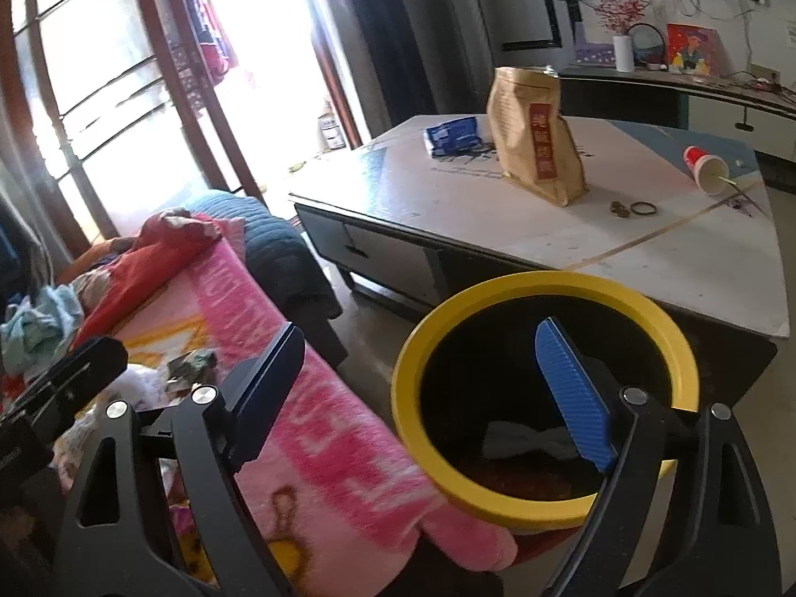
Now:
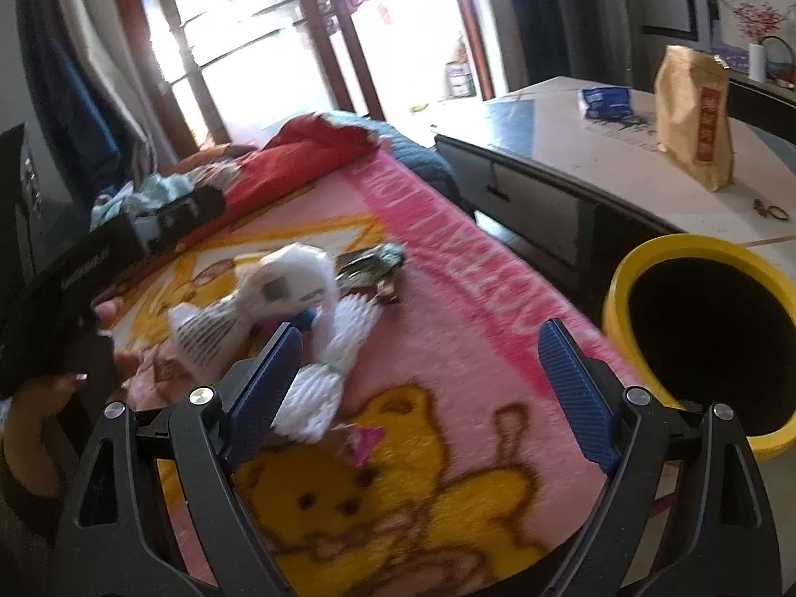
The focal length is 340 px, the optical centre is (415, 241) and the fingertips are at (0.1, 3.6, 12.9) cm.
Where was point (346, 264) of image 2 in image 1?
[174, 369]
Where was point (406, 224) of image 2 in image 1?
[223, 323]
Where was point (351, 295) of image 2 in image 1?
[177, 397]
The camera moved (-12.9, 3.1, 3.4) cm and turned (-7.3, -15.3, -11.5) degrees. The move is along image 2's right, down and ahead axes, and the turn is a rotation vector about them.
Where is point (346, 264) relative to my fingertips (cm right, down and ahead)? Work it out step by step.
Match in image 1: (174, 369)
Lens distortion: too large to triangulate
Estimated depth ~ 31.6 cm
Right of the camera ~ -6.6 cm
Down from the camera ~ 2.2 cm
From the fingertips = (right, down, depth) - fingertips = (-6.6, 2.2, 31.6) - (0.1, 3.6, 12.9) = (-6.7, -1.4, 18.7) cm
Between the fingers? no
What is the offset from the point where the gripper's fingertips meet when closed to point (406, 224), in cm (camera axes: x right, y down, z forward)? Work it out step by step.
Match in image 1: (223, 323)
Lens distortion: too large to triangulate
Estimated depth ~ 37.9 cm
Right of the camera = (x - centre x) * depth / focal length = (406 - 415) * 37.9 / 340 = -1.0 cm
Down from the camera = (y - centre y) * depth / focal length = (224 - 241) * 37.9 / 340 = -1.9 cm
From the fingertips = (right, down, depth) - fingertips = (-1.0, -1.9, 37.9) - (0.1, 3.6, 12.9) = (-1.1, -5.5, 25.0) cm
Between the fingers? no
